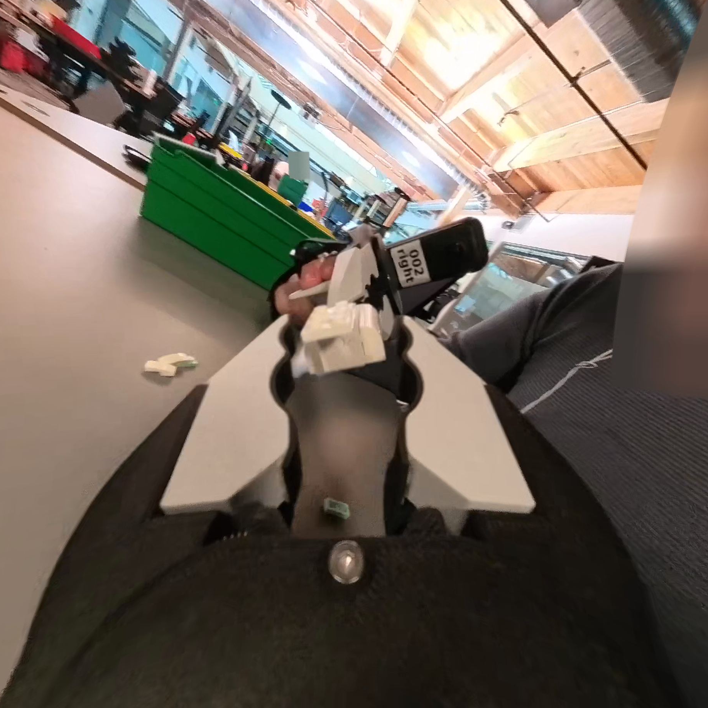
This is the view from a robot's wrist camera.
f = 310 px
Question: Point (622,82) closer than 1.7 m to the lens? Return JSON.
Answer: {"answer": false}

Question: what is the distance from camera to point (320,310) minus the distance to point (165,458)
Give it in m. A rough figure will do. Return JSON.
Answer: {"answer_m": 0.07}

Question: Tell me which of point (339,47) and point (228,272) sits nearer to the lens. Return JSON.
Answer: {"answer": "point (228,272)"}

